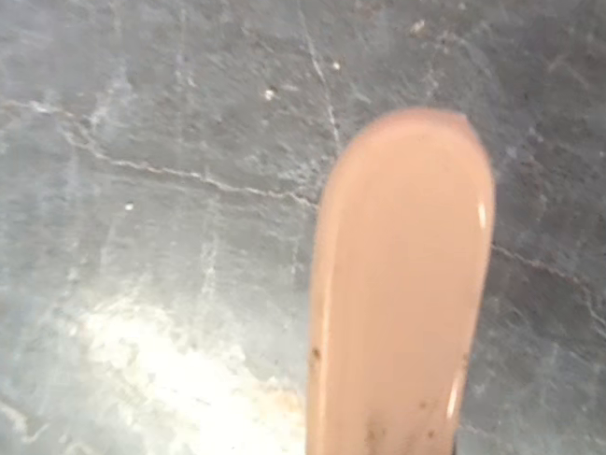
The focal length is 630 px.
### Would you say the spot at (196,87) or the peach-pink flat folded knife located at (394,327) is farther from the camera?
spot at (196,87)

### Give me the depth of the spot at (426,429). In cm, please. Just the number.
8.0

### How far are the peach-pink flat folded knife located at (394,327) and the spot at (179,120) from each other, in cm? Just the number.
7.8

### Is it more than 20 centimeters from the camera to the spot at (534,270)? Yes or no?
No.

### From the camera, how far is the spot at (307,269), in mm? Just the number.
136

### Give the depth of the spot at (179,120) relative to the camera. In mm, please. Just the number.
139

